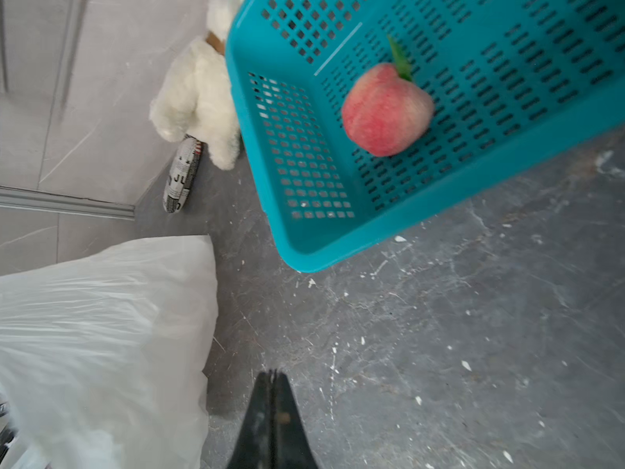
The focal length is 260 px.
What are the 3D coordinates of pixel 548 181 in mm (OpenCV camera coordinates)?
(158, -34, 204)

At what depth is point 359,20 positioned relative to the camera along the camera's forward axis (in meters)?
0.29

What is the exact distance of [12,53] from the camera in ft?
1.08

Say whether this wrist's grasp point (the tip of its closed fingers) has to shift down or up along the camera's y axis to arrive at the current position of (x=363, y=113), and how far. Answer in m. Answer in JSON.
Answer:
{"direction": "up", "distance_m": 0.141}

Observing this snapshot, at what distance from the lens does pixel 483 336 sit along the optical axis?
0.22 metres

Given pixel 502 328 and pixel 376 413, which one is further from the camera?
pixel 376 413

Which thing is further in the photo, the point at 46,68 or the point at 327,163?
the point at 46,68

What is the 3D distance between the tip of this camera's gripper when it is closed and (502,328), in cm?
19.2

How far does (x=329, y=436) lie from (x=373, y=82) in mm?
328

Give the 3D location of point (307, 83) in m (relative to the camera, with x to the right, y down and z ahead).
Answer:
(-0.008, -0.172, 0.324)

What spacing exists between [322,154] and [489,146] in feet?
0.46

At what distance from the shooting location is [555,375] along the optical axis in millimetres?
198

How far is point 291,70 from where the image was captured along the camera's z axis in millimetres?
307

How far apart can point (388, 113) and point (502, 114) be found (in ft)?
0.28

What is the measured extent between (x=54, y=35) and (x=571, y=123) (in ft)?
1.83

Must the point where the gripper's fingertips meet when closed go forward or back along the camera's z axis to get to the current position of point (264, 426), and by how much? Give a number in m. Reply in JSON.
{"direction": "back", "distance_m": 0.027}

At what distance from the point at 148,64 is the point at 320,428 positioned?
1.819ft

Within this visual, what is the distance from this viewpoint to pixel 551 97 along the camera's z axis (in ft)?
0.67

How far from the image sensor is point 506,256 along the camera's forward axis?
0.704 ft

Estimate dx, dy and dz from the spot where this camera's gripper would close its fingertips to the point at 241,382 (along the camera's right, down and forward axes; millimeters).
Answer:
(-96, 158, 290)

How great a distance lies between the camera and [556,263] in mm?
200

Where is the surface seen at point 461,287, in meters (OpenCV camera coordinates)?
(0.117, 0.040, 0.230)

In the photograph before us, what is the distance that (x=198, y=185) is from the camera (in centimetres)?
49.1

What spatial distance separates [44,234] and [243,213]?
2.062 ft

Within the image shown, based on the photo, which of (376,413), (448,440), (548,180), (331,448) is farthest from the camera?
(331,448)

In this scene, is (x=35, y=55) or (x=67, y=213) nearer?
(x=35, y=55)

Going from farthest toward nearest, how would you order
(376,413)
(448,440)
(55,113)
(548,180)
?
(55,113)
(376,413)
(448,440)
(548,180)
